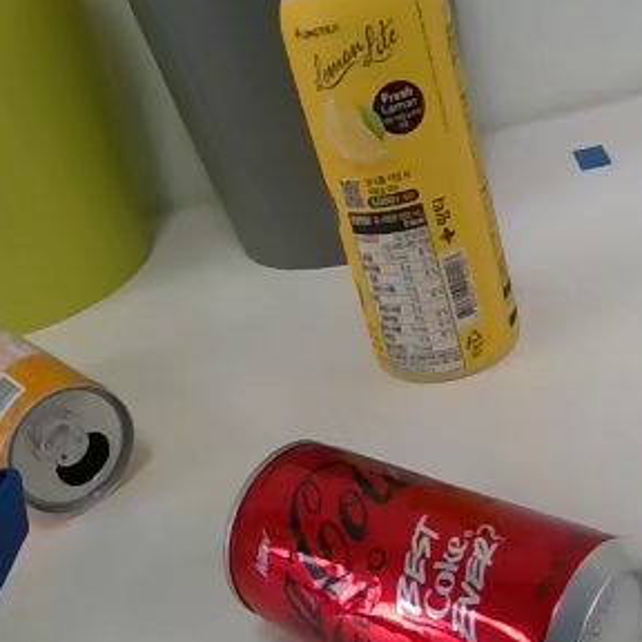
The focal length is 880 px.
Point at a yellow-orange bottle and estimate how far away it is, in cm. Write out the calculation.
Pixel: (368, 39)
Opposite edges: (310, 130), (465, 96)
Apparent size = sqrt((465 - 310)**2 + (130 - 96)**2) = 159 px
Actual size ~ 6.0 cm
Distance from the camera = focal length * actual size / apparent size = 880 * 6.0 / 159 = 33.2 cm
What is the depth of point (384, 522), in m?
0.21
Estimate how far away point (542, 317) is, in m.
0.39
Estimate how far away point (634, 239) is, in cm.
43.2
